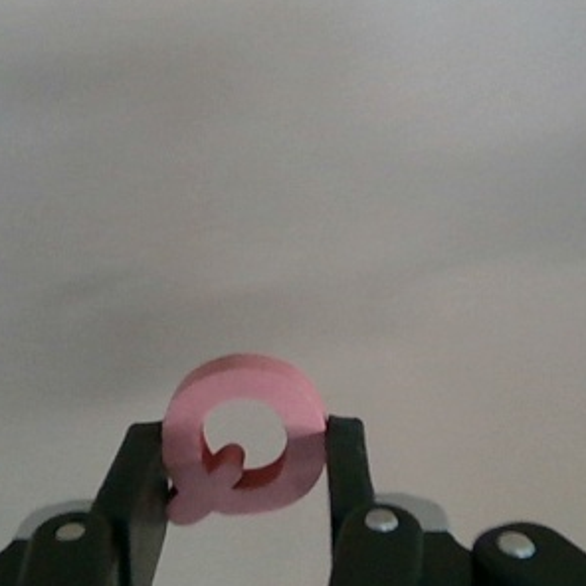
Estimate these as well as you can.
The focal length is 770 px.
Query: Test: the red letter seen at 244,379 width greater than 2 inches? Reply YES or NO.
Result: NO
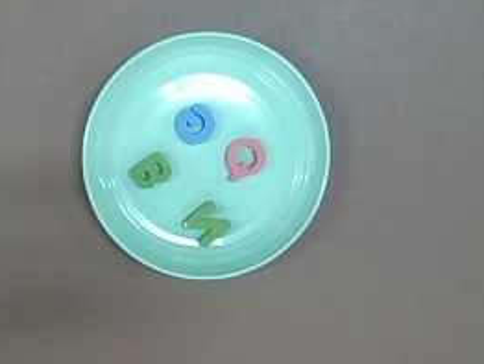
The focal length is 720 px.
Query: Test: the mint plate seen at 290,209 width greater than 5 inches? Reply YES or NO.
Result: YES
